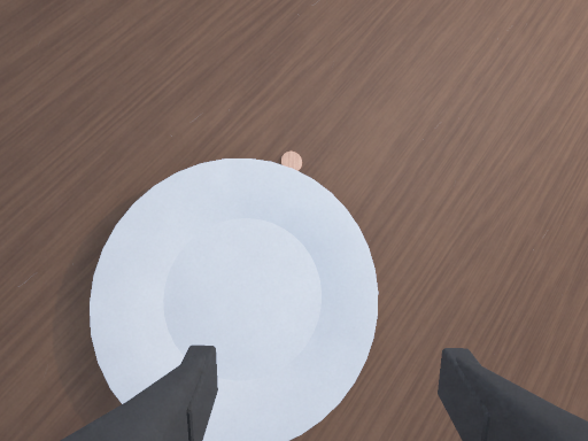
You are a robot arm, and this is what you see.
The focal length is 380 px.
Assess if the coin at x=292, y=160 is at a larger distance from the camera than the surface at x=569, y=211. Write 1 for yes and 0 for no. 0
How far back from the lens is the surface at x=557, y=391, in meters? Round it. About 0.41 meters
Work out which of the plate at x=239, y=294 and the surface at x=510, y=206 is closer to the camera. The plate at x=239, y=294
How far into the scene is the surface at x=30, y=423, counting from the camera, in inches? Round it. About 10 inches
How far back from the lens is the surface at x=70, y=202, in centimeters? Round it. About 29 centimeters
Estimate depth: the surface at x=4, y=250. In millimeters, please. About 274 millimeters
